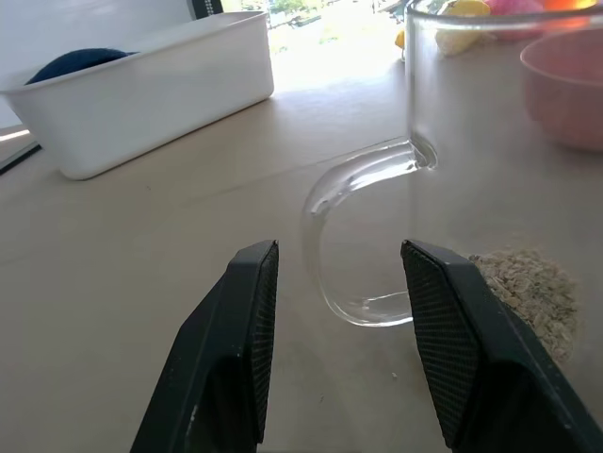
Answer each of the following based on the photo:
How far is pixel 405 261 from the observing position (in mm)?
100

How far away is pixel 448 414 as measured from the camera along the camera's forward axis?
7.0cm

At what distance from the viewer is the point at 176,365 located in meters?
0.060

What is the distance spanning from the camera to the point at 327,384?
12.7 centimetres

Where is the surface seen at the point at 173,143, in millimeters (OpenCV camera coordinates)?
(-131, -84, 378)

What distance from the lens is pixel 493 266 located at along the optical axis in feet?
0.407

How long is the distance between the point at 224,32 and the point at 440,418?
1.306ft

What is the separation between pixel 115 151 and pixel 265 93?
0.576 ft

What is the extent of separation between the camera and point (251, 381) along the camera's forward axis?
0.205 feet

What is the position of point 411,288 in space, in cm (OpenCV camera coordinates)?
(2.7, 1.6, 9.4)

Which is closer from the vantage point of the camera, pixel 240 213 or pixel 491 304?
pixel 491 304

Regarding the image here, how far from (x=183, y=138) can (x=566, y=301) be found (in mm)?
358

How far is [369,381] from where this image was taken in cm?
12.5

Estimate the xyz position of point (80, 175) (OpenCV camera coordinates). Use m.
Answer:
(-0.201, -0.046, 0.333)

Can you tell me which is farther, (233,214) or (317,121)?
(317,121)

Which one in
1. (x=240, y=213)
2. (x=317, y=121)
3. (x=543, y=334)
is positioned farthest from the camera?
(x=317, y=121)

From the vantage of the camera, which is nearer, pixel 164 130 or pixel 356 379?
pixel 356 379

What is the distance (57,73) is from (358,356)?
354mm

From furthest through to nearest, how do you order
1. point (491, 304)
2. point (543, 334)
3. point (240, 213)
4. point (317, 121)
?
point (317, 121), point (240, 213), point (543, 334), point (491, 304)

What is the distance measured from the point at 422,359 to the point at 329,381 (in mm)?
53

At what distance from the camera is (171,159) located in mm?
349

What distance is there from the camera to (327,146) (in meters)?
0.302

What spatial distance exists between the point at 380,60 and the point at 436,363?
0.473 meters
